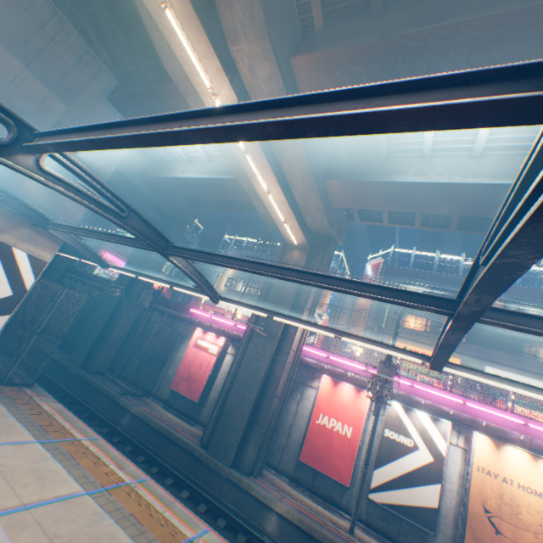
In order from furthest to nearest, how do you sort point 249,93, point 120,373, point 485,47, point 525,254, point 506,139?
point 120,373, point 506,139, point 249,93, point 485,47, point 525,254

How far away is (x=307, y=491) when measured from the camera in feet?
44.9

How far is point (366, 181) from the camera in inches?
484

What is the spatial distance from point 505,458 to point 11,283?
21.6m

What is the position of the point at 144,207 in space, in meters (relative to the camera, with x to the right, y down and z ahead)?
(-10.26, -5.18, 21.95)

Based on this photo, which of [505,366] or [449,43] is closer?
[449,43]

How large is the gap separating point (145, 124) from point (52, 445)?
1126 centimetres

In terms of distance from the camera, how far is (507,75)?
171 centimetres

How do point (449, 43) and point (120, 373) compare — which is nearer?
point (449, 43)

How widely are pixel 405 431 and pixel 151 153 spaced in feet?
75.2

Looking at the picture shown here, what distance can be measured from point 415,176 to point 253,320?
11296 millimetres

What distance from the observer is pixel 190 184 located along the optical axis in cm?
1827

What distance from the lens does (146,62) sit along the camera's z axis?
12.7 metres

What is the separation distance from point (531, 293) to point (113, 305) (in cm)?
3458

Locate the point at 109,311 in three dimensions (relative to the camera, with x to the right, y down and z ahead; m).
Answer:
(-12.67, 3.14, 21.17)

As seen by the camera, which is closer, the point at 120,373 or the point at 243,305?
the point at 243,305

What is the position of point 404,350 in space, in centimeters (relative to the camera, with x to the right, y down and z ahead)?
(355, 212, 727)

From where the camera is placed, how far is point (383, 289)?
5.05 metres

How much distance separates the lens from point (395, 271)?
28094 mm

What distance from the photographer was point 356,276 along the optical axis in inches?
2584

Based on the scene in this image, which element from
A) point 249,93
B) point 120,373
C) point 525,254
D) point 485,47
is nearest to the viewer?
point 525,254

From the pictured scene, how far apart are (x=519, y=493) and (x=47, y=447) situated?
17570mm

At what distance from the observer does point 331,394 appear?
1477 cm
